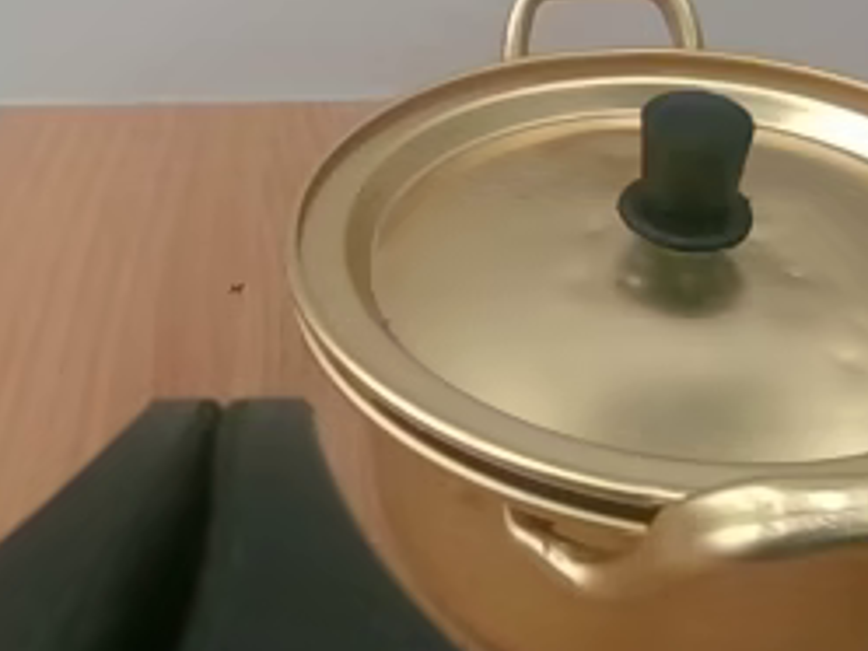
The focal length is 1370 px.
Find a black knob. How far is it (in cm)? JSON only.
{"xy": [684, 204], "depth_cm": 27.8}
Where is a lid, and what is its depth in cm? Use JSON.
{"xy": [628, 274], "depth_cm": 27.3}
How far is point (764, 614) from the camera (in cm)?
23.7
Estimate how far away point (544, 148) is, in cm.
33.3
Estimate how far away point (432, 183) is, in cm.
31.9
